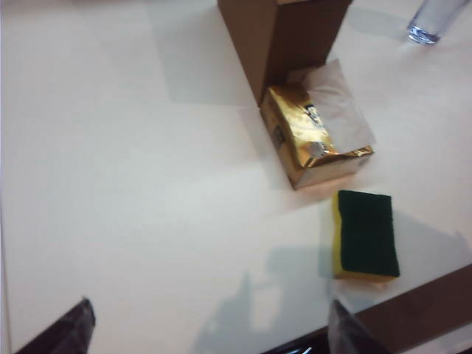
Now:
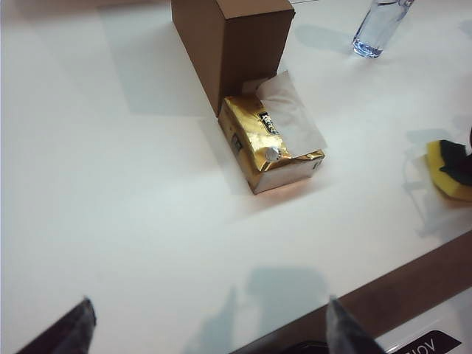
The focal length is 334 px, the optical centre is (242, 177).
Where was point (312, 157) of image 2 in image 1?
[360, 154]
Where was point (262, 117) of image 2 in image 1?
[307, 109]
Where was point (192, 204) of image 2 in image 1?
[231, 197]
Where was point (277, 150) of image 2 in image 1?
[322, 145]
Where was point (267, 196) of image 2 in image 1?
[307, 192]
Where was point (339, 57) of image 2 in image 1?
[393, 44]
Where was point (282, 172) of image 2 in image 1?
[326, 169]
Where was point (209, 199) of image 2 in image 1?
[248, 192]
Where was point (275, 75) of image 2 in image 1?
[324, 64]
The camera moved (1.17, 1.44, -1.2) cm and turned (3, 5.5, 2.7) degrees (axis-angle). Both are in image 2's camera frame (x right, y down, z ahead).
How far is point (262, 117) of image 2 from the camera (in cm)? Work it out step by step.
Match in image 1: (307, 109)
Lens distortion: small
With the camera's turn undone = (307, 109) rotated by (-3, -5.5, -2.7) degrees = (271, 126)
Disparity in x = 271 − 262 = 9 px, too small to triangulate
Depth by eye ≈ 46.0 cm
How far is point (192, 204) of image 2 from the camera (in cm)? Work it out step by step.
Match in image 1: (231, 197)
Lens distortion: small
With the camera's turn undone = (231, 197) rotated by (-3, -5.5, -2.7) degrees = (200, 216)
Disparity in y = 216 − 204 = 12 px
Pixels from centre = 216 − 177 = 39 px
Depth = (focal length × move down − pixels from centre × move ahead) / disparity = (334 × 1.44 − 39 × (-1.2)) / 12 = (480.96 − (-46.8)) / 12 = 527.76 / 12 = 44.0 cm
